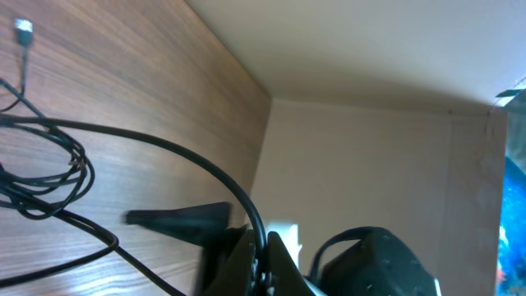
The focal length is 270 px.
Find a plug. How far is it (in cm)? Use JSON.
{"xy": [22, 24], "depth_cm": 34.7}
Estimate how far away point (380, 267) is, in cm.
17.8
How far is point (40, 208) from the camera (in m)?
0.398
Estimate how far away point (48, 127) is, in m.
0.390
